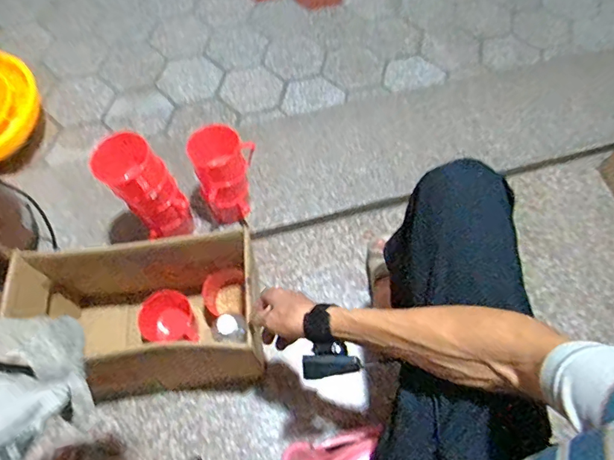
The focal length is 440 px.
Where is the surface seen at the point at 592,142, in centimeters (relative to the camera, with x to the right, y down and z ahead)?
(70.5, -21.5, 108.9)

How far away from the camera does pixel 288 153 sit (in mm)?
1032

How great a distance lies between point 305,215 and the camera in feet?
3.235

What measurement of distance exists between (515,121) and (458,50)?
308 millimetres

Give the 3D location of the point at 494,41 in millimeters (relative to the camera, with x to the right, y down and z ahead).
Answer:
(532, -536, 1253)

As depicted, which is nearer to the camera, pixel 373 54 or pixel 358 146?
pixel 358 146

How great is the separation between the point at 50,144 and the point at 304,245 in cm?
69.4

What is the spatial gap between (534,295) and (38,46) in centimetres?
146.8

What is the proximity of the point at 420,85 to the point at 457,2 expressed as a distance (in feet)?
1.129

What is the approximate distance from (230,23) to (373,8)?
1.380ft

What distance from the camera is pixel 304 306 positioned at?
55.8 cm

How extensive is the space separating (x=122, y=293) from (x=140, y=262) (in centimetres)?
13.4

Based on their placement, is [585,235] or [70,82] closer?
[585,235]

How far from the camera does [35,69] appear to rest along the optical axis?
1.229 meters

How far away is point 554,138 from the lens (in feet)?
3.578

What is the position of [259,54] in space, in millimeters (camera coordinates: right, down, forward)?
(-133, -492, 1235)

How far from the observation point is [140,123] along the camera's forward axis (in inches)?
44.13

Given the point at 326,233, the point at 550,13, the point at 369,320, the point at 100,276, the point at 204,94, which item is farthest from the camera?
the point at 550,13

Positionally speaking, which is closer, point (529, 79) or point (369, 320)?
point (369, 320)

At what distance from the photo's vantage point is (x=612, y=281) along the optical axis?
97.7 centimetres

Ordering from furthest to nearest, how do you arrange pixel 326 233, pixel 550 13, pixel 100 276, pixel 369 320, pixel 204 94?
pixel 550 13
pixel 204 94
pixel 326 233
pixel 100 276
pixel 369 320

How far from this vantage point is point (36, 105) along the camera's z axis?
1.080 m

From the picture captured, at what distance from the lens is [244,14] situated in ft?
4.262
